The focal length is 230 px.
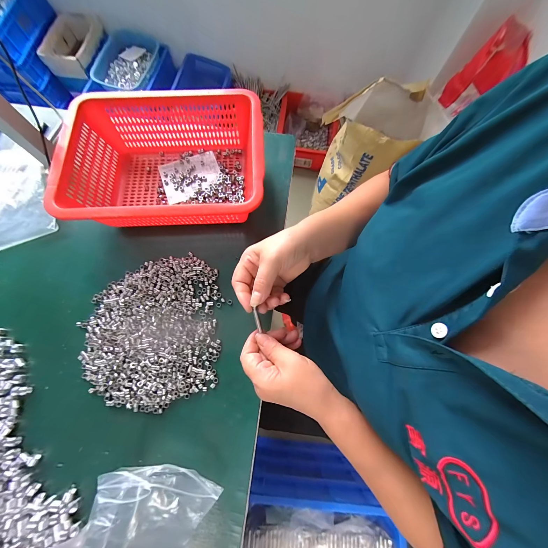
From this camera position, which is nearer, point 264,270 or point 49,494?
point 264,270

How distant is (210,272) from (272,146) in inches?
11.06

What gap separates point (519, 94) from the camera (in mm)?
172

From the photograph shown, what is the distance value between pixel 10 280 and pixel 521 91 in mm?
685

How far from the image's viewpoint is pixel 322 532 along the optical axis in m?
0.575

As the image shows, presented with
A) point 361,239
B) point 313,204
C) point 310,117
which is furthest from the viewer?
point 310,117

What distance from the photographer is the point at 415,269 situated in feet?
0.645

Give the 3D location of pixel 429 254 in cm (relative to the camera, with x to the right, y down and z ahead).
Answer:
(12.7, -1.6, 19.1)

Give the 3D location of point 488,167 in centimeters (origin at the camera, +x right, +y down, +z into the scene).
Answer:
(16.0, -7.9, 17.4)

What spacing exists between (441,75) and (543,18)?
0.801ft

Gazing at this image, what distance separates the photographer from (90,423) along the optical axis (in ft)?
1.088

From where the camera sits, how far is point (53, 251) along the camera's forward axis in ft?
1.327

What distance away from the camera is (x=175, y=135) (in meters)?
0.440

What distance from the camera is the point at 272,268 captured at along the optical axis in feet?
0.917

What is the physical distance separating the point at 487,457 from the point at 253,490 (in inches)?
25.98

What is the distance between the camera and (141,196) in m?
0.435

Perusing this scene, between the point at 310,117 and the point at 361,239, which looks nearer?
the point at 361,239

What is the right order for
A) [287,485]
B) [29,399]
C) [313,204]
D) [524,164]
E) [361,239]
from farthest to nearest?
[313,204]
[287,485]
[29,399]
[361,239]
[524,164]

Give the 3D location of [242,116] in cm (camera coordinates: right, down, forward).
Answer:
(-5.6, -27.9, 41.2)

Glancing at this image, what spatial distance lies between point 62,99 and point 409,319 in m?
1.979

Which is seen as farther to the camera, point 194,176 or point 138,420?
point 194,176

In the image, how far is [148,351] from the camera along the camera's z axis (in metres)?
0.351

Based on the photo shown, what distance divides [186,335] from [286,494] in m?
0.554
